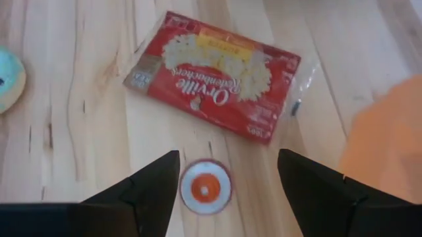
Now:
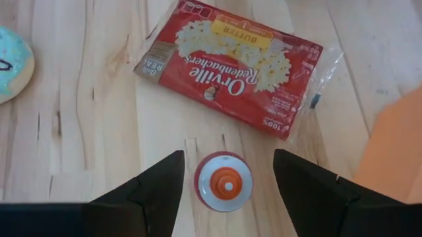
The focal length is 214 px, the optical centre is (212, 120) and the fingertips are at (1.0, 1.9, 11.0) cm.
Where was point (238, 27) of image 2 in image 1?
[222, 40]
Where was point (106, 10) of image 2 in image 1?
[96, 26]
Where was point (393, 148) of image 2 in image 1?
[367, 151]
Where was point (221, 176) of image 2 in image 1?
[201, 181]
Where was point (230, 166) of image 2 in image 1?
[210, 172]
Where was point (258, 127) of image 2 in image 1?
[242, 134]
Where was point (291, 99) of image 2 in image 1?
[272, 107]
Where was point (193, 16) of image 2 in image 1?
[179, 30]
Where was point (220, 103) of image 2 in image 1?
[206, 113]
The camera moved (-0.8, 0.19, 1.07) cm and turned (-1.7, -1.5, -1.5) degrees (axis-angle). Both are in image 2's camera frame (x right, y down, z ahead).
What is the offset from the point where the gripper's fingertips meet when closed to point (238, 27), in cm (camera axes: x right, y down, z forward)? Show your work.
In image 1: (222, 40)
Lens distortion: small
Corrected for the turn = (222, 40) rotated by (1.7, 1.5, 1.5) degrees = (230, 33)
Disparity in x = 230 − 238 = -8 px, too small to triangulate
Depth ≈ 22.0 cm
Right of the camera = (x − centre x) × depth / focal length = (238 − 212) × 22.0 / 214 = 2.7 cm
Down from the camera = (y − centre y) × depth / focal length = (27 − 120) × 22.0 / 214 = -9.6 cm
From the fingertips = (right, down, depth) − fingertips = (2.7, -9.6, 22.0) − (1.0, 1.9, 11.0) = (1.7, -11.5, 11.0) cm
Between the fingers? no
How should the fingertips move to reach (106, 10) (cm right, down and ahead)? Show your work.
In image 1: (96, 26)
Lens distortion: small
Corrected for the turn = (96, 26) rotated by (1.7, 1.5, 1.5) degrees = (104, 17)
Disparity in y = 17 − 10 = 7 px, too small to triangulate
Depth ≈ 24.7 cm
Right of the camera ≈ -12.4 cm
Down from the camera ≈ -12.9 cm
From the fingertips = (right, down, depth) − fingertips = (-12.4, -12.9, 24.7) − (1.0, 1.9, 11.0) = (-13.4, -14.8, 13.7) cm
Between the fingers? no
